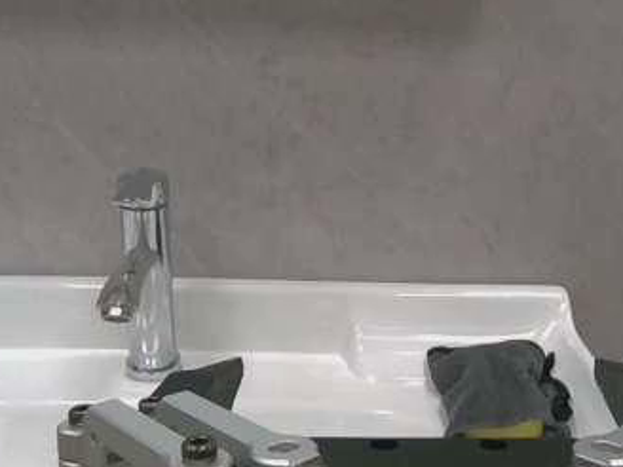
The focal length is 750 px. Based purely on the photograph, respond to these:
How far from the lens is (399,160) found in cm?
72.5

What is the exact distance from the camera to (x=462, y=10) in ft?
2.239

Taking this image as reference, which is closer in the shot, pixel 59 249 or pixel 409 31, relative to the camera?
pixel 409 31

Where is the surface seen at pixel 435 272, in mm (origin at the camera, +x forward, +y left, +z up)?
(758, -129, -40)

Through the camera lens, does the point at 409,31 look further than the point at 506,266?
No

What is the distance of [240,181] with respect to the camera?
28.96 inches

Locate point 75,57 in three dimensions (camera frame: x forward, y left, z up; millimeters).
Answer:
(706, 218, 164)

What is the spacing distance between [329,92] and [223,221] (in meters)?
0.166

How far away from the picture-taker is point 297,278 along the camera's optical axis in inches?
30.00

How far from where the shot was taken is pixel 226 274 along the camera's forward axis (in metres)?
0.763

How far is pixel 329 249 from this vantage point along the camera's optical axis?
2.471ft

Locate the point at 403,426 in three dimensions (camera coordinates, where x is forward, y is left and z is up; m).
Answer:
(0.640, -0.080, -0.166)

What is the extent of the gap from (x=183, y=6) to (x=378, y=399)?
0.403 m

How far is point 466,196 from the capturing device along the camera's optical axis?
2.408 ft

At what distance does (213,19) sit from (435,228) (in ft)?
0.968

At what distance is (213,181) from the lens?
2.416ft

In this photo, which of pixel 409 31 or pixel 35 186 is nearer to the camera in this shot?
pixel 409 31

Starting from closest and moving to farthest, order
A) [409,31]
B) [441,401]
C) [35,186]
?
1. [441,401]
2. [409,31]
3. [35,186]

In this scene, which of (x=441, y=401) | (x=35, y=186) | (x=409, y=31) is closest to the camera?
(x=441, y=401)

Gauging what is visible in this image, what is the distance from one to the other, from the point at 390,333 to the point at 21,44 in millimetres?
441

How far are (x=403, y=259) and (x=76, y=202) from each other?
326 mm

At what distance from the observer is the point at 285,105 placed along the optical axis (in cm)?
71.3

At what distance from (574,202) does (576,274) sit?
0.258 feet
